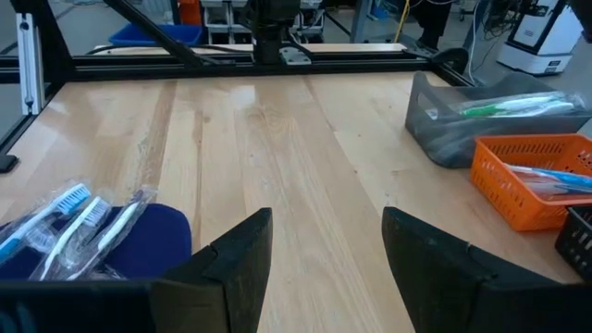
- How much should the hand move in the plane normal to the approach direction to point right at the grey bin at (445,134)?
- 17.7 centimetres to the right / 3.8 centimetres down
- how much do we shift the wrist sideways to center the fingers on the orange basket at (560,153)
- 32.8 centimetres to the right
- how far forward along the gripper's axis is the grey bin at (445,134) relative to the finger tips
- 27.5 centimetres
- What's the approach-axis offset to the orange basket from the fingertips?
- 27.0 centimetres
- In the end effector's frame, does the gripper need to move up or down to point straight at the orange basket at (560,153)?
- Down
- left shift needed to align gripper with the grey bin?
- No
